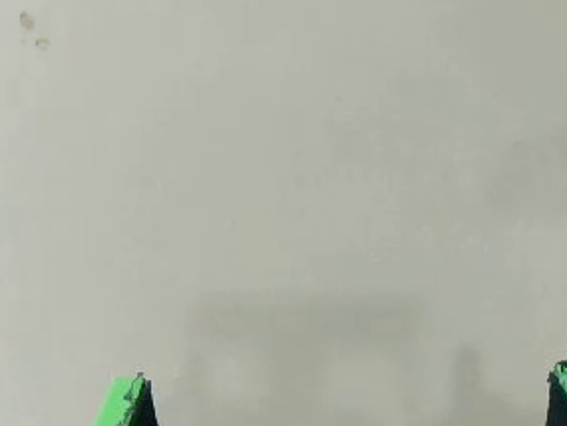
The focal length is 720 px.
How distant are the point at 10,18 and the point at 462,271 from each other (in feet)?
0.693

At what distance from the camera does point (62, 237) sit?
0.273m

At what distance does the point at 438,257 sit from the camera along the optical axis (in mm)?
242

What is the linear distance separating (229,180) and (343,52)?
0.062 meters

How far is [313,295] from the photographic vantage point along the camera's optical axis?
9.86 inches

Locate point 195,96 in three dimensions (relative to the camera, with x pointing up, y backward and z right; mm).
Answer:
(43, -266, -33)

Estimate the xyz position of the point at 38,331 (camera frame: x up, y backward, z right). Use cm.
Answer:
(-4.6, -27.3, -9.7)

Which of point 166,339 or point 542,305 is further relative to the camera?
point 166,339

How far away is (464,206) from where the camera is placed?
0.794 feet

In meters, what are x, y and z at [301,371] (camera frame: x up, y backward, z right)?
(-0.056, -0.249, 0.006)

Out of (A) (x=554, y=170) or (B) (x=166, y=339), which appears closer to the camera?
(A) (x=554, y=170)

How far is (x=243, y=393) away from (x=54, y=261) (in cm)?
9.0

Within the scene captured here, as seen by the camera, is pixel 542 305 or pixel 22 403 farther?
pixel 22 403

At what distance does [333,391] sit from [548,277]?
0.276 feet

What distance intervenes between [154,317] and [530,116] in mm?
153

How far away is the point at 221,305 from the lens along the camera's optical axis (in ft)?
0.844

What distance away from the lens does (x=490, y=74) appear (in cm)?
24.3

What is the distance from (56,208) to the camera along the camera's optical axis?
275mm

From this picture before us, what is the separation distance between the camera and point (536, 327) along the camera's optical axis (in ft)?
0.766

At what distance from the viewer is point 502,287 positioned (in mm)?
237

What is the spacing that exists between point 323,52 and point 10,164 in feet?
0.438
